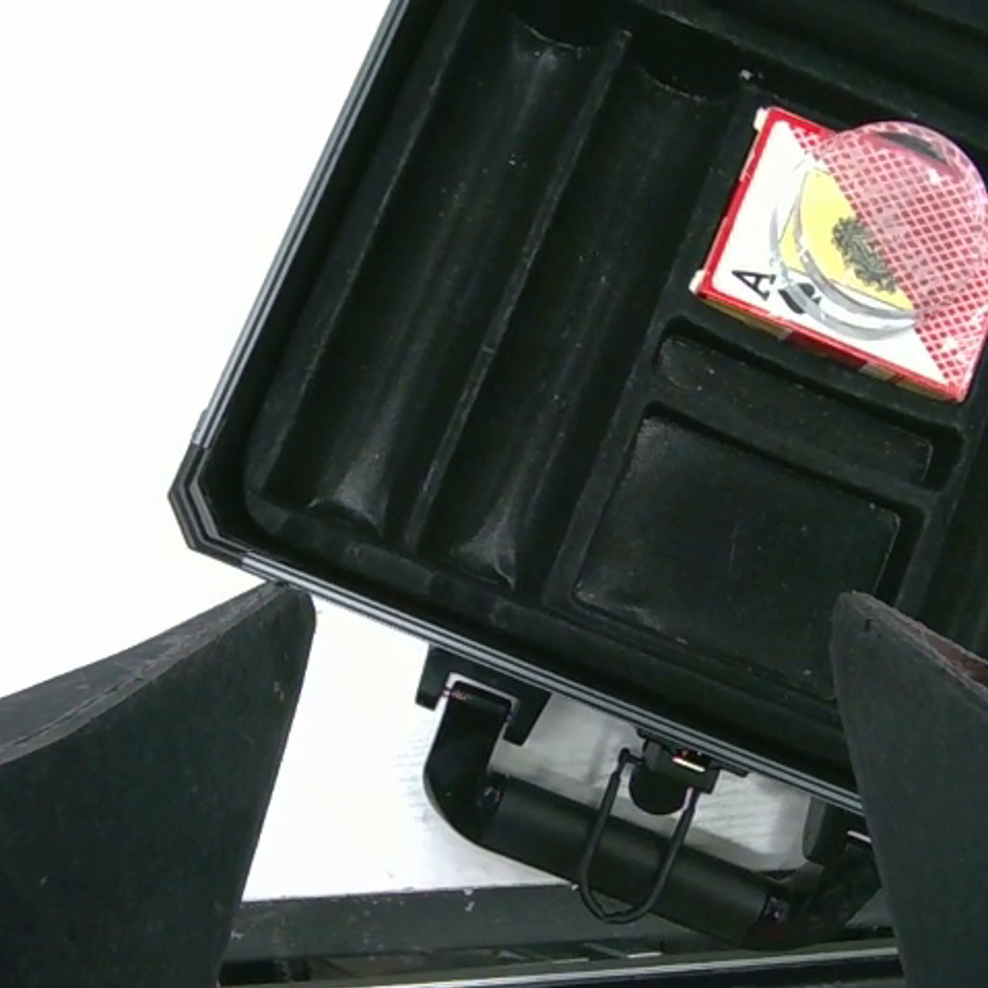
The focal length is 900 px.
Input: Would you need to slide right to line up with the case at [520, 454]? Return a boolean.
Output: false
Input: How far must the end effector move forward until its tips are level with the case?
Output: 0.114 m
